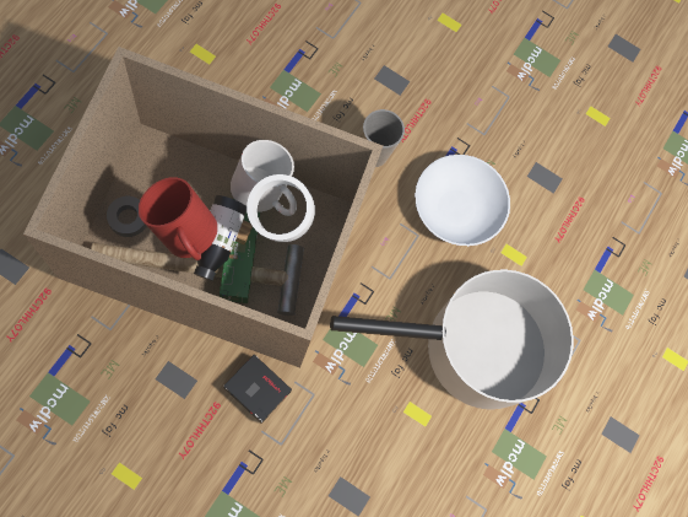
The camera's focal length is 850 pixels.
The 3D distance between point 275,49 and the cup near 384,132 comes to 0.25 m.
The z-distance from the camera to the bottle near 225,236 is 1.25 m.
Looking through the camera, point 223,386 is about 1.27 m away.
